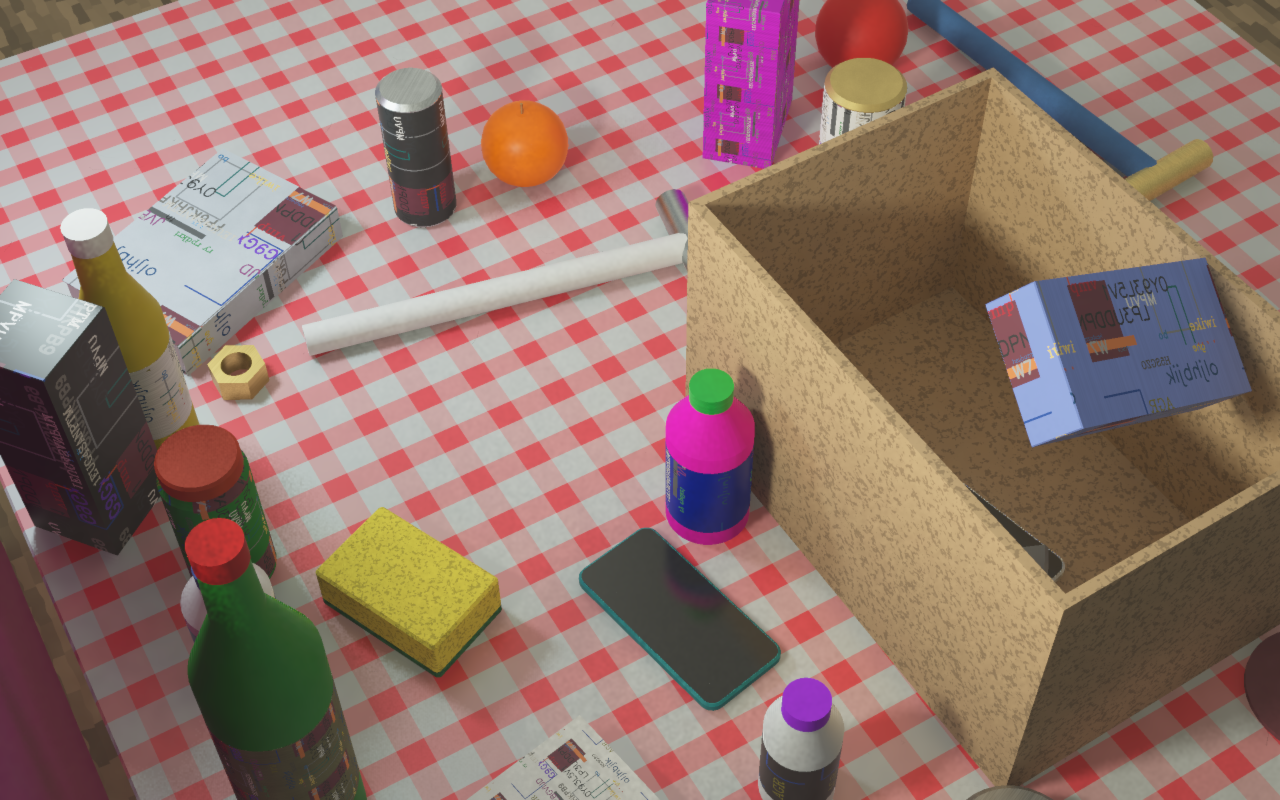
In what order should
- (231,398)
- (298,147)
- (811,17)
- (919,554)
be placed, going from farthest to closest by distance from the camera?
(811,17) > (298,147) > (231,398) > (919,554)

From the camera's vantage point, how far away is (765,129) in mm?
1456

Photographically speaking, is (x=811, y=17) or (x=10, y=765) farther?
(x=811, y=17)

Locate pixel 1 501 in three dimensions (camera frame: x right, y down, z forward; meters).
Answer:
(-0.779, 0.124, 2.099)

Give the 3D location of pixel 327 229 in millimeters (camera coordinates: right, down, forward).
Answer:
(-258, -141, 1420)

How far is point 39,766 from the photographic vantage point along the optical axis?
44.88 inches

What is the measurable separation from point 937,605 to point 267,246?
2.067 feet

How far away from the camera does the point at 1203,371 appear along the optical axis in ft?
3.52

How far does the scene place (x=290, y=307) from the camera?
1393 mm

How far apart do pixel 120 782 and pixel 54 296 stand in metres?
0.88

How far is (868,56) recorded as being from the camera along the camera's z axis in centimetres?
152.0

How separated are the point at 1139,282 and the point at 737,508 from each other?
321mm

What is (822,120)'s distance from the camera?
4.606 feet

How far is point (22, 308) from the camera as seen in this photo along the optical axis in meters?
1.13

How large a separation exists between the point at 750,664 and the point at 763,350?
0.700 ft

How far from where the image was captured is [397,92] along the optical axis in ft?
4.45

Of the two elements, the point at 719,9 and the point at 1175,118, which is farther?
the point at 1175,118
